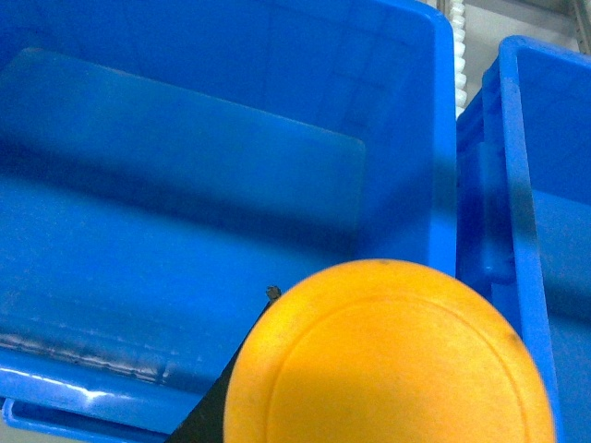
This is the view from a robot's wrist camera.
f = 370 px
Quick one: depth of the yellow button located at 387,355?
~69 millimetres
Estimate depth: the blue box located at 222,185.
~375 millimetres
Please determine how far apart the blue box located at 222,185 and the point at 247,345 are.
~316 millimetres
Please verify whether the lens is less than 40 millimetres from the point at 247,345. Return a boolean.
False
